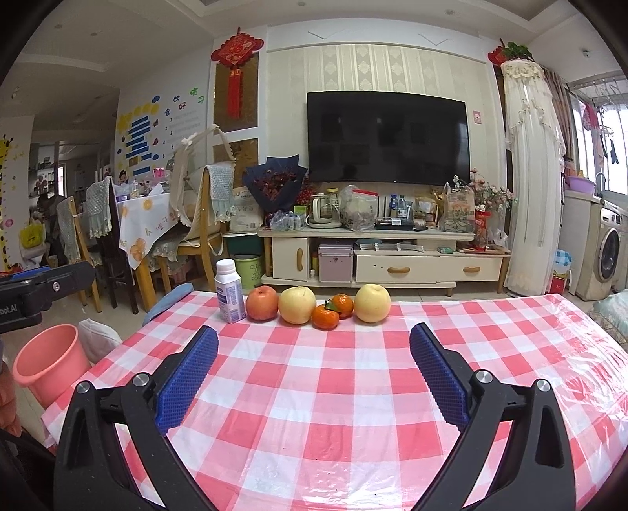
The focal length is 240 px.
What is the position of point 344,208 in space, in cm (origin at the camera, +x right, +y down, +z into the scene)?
(18.4, -32.8, 150.9)

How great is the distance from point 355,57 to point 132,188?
1.891 m

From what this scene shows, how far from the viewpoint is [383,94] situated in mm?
1414

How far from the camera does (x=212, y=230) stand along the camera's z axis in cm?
156.1

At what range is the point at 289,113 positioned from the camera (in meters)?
1.610

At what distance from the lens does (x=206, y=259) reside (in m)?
1.466

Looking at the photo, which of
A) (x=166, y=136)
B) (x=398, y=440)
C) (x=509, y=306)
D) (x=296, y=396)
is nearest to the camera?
(x=398, y=440)

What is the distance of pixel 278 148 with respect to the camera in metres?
1.703

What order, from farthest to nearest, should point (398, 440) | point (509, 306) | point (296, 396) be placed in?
point (509, 306)
point (296, 396)
point (398, 440)

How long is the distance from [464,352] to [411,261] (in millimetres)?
1170

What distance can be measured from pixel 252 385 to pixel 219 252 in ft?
4.883

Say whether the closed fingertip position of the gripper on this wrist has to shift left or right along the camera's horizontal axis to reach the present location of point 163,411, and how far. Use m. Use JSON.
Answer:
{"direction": "left", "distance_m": 0.050}

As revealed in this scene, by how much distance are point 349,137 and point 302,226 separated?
0.725 metres

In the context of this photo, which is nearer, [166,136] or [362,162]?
[362,162]

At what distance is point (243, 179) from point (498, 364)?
167.5 centimetres

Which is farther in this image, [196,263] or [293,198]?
[196,263]

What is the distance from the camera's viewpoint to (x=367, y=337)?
44.5 cm

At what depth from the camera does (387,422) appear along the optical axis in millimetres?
251

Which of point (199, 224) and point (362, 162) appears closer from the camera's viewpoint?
point (199, 224)

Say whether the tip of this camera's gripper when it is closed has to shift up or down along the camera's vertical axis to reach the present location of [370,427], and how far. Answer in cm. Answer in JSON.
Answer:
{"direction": "down", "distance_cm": 17.4}

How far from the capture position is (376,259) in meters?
1.495

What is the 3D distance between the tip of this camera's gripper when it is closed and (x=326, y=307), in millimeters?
355

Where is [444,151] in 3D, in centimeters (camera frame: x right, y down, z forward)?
(94.2, -79.7, 146.1)

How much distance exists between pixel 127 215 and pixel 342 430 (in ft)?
5.090

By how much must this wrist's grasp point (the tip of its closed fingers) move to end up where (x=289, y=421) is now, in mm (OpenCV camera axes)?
(-35, 172, 134)

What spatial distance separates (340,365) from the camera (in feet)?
1.221

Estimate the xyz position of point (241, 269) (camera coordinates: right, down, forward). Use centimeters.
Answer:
(-55.3, 6.8, 173.7)
